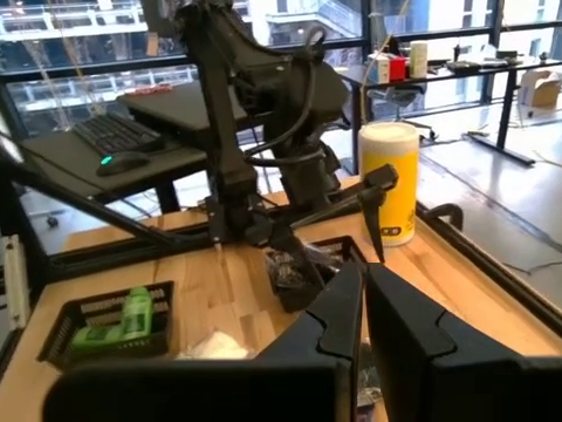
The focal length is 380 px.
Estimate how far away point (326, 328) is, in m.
0.067
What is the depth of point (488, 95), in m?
4.318
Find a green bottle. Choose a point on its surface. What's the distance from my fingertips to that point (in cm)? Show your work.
Where the fingertips would meet: pixel (368, 276), depth ≈ 10.9 cm
Green bottle: pixel (138, 304), depth ≈ 53.8 cm
Ahead = object depth - fingertip depth = 53.8 - 10.9 = 42.9 cm
Right of the fingertips ≈ -28.6 cm
Down from the fingertips ≈ 11.4 cm
Straight-line distance = sqrt(ahead^2 + right^2 + down^2) = sqrt(42.9^2 + (-28.6)^2 + 11.4^2) = 52.8 cm
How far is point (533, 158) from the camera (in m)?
3.180
